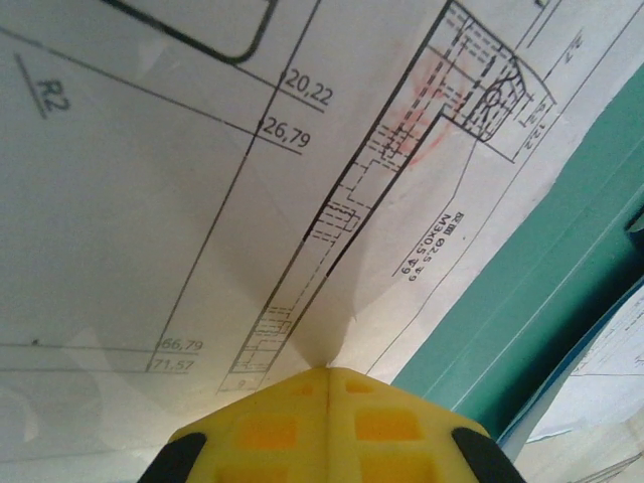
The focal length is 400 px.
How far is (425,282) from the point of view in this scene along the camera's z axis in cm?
8.9

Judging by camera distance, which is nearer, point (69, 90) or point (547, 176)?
point (69, 90)

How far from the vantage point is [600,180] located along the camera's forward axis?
3.71 inches

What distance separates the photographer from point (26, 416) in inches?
2.58

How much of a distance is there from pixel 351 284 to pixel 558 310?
0.281 ft

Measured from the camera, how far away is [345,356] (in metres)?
0.09

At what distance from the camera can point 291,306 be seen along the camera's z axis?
2.99 inches

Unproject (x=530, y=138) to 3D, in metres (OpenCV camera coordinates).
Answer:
(0.040, -0.020, 0.076)

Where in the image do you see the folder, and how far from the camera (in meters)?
(523, 292), 0.110 meters

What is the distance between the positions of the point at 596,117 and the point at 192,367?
9.5 centimetres

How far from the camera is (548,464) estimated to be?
11.23 inches

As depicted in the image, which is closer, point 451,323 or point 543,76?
point 543,76

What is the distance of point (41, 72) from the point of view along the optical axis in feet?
0.14

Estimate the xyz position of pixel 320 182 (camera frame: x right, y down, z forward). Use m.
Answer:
(0.000, -0.009, 0.062)

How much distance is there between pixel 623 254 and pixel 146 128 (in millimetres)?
138

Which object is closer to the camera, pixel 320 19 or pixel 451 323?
pixel 320 19

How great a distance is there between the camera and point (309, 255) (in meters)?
0.07

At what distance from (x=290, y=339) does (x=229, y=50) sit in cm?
5.5
